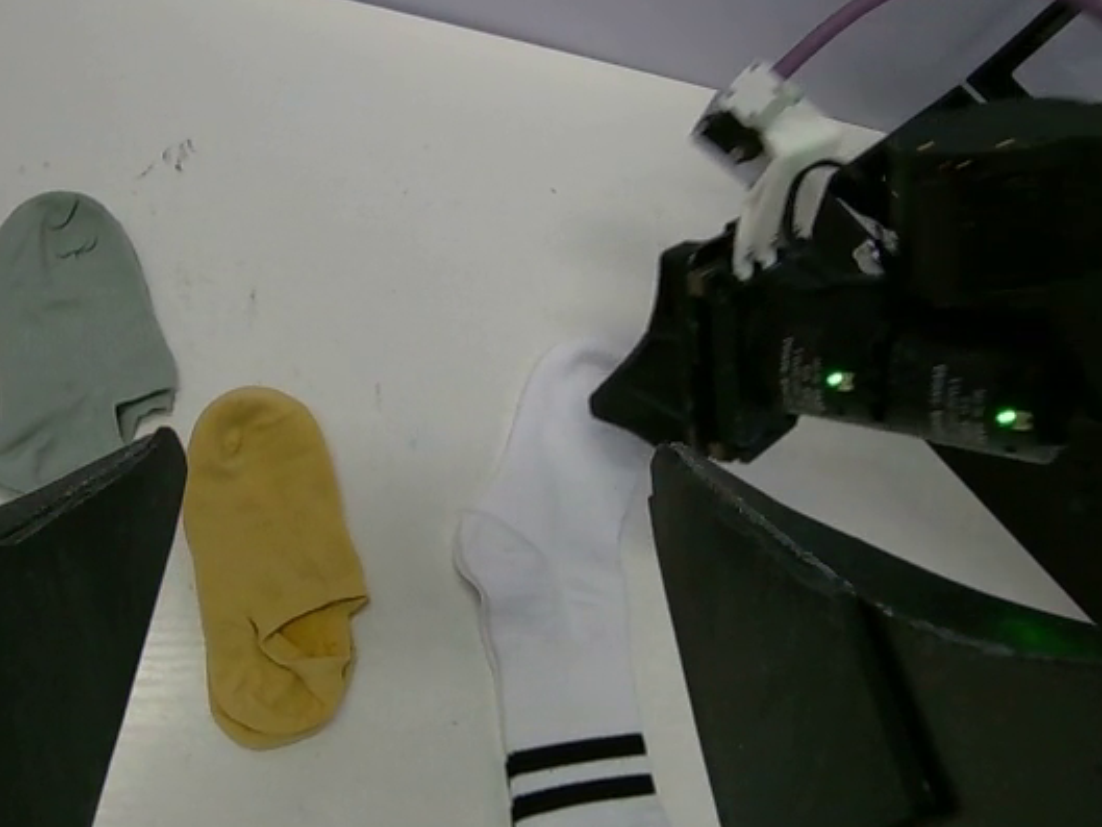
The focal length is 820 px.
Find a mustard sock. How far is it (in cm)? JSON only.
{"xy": [280, 586], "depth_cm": 37.3}
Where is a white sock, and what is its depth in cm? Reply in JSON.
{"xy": [540, 542], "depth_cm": 43.6}
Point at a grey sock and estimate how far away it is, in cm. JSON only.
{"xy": [86, 367], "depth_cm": 39.4}
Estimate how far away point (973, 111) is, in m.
0.263
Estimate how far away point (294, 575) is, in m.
0.377
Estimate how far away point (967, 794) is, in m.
0.062
